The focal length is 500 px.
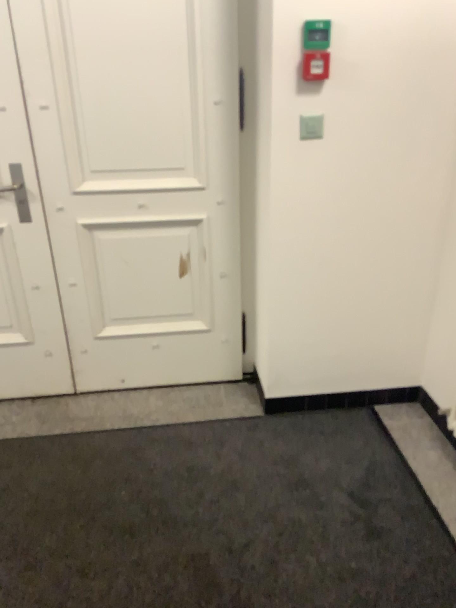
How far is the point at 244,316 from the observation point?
8.08ft

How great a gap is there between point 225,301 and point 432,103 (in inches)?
47.3

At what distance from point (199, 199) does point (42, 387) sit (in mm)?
1219

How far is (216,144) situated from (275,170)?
346 mm

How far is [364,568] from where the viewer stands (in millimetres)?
1631

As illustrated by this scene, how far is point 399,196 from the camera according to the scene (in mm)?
1997

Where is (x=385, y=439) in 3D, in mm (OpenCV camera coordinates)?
(681, 586, 2189)

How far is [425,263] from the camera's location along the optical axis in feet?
6.98

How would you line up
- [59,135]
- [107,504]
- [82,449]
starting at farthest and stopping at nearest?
[82,449] → [59,135] → [107,504]

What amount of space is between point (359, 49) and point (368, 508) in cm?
164

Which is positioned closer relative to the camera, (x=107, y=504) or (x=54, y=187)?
(x=107, y=504)

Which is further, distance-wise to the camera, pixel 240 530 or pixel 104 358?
pixel 104 358

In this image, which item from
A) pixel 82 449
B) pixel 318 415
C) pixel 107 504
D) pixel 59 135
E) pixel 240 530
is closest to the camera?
pixel 240 530

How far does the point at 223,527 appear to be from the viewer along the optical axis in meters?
1.78

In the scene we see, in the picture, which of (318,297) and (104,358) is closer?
(318,297)

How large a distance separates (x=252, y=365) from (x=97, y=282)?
2.83ft

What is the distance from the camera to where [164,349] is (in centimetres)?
250

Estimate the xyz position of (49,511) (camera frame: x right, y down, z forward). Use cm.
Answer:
(-66, 76, 186)

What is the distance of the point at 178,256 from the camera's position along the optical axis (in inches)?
91.2

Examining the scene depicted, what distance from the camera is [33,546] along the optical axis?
5.66 ft

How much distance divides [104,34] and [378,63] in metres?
1.03

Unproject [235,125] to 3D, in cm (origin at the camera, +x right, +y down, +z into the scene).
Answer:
(3, -74, 209)

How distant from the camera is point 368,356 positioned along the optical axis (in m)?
2.30
